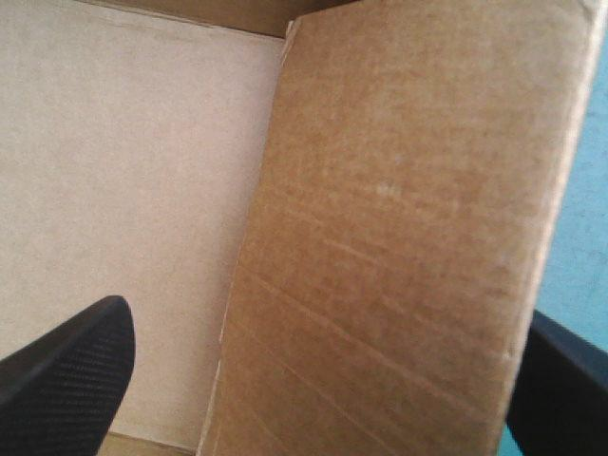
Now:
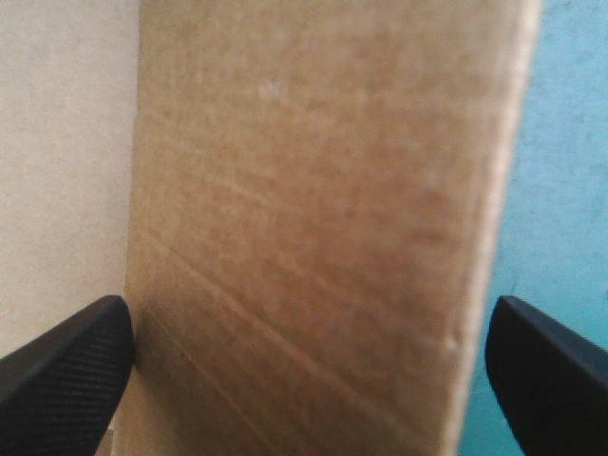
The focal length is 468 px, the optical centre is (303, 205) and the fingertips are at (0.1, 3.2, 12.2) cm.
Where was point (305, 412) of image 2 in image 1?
[398, 404]
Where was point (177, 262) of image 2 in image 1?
[287, 300]
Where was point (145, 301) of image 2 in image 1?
[250, 329]
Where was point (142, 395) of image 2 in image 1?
[241, 403]
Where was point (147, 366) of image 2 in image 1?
[250, 379]
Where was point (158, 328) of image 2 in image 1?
[262, 350]
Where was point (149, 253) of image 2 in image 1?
[258, 292]
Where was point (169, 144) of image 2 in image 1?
[289, 214]
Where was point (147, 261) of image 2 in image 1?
[255, 298]
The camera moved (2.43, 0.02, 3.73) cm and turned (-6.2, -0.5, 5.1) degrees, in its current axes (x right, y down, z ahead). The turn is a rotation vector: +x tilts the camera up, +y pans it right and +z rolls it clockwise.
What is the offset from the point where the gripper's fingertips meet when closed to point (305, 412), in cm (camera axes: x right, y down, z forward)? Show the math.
Same point in image 1: (398, 404)
Lens distortion: small
Without the rotation = (398, 404) rotated by (6.2, 0.5, -5.1) degrees = (413, 338)
Shift in x = 413 - 305 = 108 px
Pixels from centre = 413 - 303 = 110 px
Depth = (focal length × move right - pixels from centre × move ahead) / shift = (468 × 2.43 - 110 × 3.73) / 108 = (1137.24 - 410.3) / 108 = 726.94 / 108 = 6.7 cm
Right of the camera = (x - centre x) × depth / focal length = (305 - 303) × 6.7 / 468 = 0.0 cm
Down from the camera = (y - centre y) × depth / focal length = (412 - 205) × 6.7 / 468 = 3.0 cm
From the fingertips = (right, down, depth) - fingertips = (0.0, 3.0, 6.7) - (0.1, 3.2, 12.2) = (-0.1, -0.2, -5.5) cm
Between the fingers? no
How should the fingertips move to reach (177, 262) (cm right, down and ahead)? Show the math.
Same point in image 1: (287, 300)
Lens distortion: small
Without the rotation = (287, 300) rotated by (6.2, 0.5, -5.1) degrees = (297, 249)
Shift in x = 297 - 177 = 120 px
Pixels from centre = 297 - 303 = -6 px
Depth = (focal length × move right - pixels from centre × move ahead) / shift = (468 × 2.43 - (-6) × 3.73) / 120 = (1137.24 - (-22.38)) / 120 = 1159.62 / 120 = 9.7 cm
Right of the camera = (x - centre x) × depth / focal length = (177 - 303) × 9.7 / 468 = -2.6 cm
Down from the camera = (y - centre y) × depth / focal length = (262 - 205) × 9.7 / 468 = 1.2 cm
From the fingertips = (right, down, depth) - fingertips = (-2.6, 1.2, 9.7) - (0.1, 3.2, 12.2) = (-2.7, -2.0, -2.5) cm
Between the fingers? no
